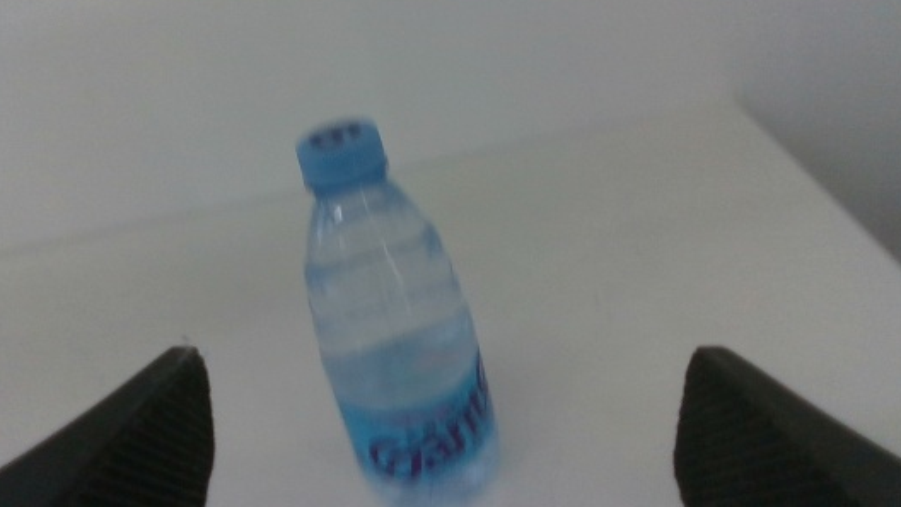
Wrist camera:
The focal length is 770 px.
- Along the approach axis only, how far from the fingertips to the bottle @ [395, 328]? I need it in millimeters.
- 157 millimeters or so.
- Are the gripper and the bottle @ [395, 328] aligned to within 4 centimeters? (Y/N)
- N
